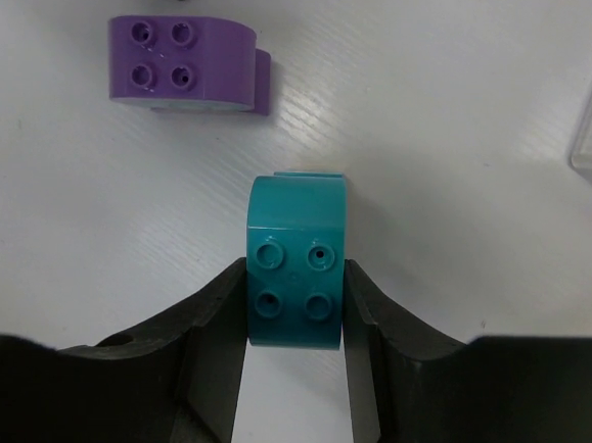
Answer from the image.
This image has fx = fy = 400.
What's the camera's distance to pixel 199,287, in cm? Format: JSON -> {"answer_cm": 23.0}
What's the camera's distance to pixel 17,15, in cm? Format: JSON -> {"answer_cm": 21.8}
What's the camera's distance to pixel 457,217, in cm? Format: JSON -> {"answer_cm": 20.9}
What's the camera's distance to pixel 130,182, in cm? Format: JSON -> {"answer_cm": 22.5}
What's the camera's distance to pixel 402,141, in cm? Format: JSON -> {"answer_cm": 20.6}
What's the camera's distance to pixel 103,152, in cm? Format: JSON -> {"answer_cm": 22.4}
